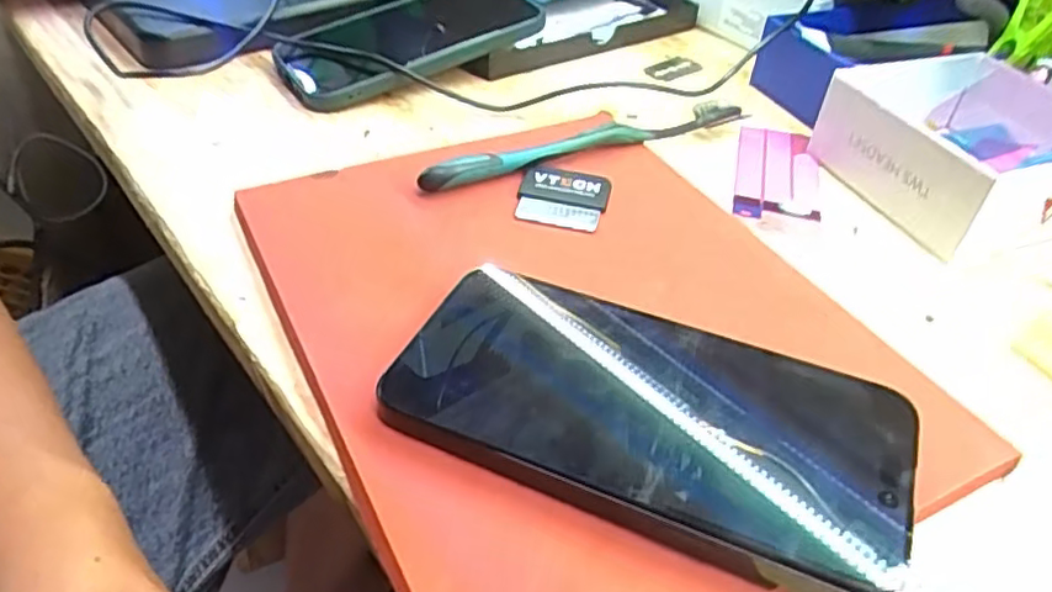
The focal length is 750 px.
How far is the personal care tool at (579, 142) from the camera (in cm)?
36.3
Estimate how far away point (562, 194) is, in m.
0.331
